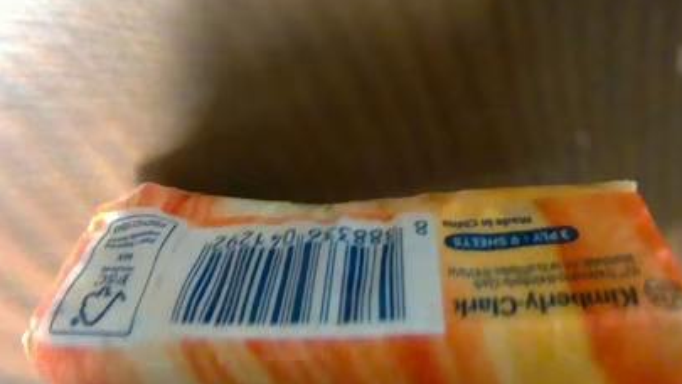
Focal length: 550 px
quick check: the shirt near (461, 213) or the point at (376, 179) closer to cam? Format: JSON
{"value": null}

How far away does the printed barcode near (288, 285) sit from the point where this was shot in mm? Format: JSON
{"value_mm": 59}

